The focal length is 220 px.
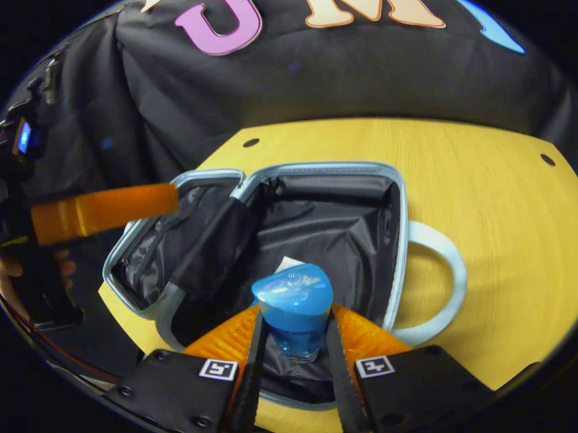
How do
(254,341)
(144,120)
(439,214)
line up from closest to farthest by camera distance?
(254,341) < (439,214) < (144,120)

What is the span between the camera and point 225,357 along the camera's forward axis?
0.074m

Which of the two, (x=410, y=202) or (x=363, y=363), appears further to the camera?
(x=410, y=202)

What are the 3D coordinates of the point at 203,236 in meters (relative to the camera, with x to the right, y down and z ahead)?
(-0.109, 0.029, 0.252)

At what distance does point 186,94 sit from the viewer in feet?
1.866

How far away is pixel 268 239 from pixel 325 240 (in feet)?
0.270

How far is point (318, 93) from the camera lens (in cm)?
48.5

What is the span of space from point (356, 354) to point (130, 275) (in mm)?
408

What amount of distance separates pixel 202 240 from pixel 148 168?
74.8cm

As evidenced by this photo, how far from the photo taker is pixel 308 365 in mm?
162

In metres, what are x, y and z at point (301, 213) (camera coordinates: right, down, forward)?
(0.020, -0.005, 0.322)

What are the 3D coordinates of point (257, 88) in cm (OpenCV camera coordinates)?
(-9.6, -43.0, 51.6)

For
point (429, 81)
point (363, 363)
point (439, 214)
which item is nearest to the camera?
point (363, 363)

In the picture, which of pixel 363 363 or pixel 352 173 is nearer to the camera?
pixel 363 363

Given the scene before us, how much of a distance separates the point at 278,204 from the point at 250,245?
93 mm

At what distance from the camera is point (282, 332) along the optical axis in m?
0.109

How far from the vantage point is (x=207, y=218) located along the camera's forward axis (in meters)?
0.352

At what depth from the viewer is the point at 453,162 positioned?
0.324 m

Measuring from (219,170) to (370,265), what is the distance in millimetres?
319

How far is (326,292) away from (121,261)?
1.335 ft

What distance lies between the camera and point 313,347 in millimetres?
126

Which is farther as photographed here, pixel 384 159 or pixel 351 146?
pixel 351 146

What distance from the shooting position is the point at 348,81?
1.403ft
